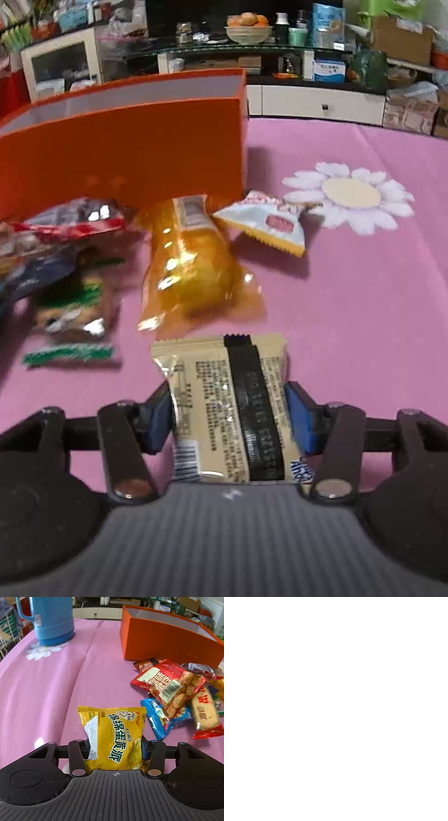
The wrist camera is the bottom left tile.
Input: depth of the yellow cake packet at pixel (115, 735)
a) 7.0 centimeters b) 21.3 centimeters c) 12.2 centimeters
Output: c) 12.2 centimeters
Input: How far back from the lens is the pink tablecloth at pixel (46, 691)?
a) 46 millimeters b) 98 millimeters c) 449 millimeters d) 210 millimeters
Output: d) 210 millimeters
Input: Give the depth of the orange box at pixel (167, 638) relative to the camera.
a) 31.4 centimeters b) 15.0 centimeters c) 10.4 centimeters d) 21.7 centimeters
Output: d) 21.7 centimeters
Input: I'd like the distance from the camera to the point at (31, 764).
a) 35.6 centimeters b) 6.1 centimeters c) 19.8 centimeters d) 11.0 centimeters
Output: b) 6.1 centimeters
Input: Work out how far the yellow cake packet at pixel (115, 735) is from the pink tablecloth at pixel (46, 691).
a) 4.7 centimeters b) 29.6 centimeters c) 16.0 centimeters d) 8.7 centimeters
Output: c) 16.0 centimeters
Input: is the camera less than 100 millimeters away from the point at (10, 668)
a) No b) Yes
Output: a) No
